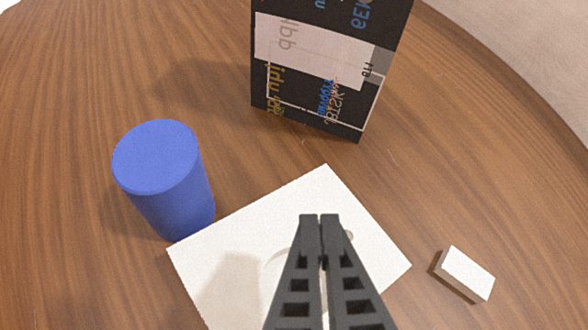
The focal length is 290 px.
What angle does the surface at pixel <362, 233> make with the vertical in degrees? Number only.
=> 90
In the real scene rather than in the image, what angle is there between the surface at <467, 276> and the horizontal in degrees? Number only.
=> 0
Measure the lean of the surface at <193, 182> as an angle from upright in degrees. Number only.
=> 0
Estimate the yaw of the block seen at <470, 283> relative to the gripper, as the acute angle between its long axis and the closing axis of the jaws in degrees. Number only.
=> 40
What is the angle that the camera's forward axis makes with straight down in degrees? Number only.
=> 35
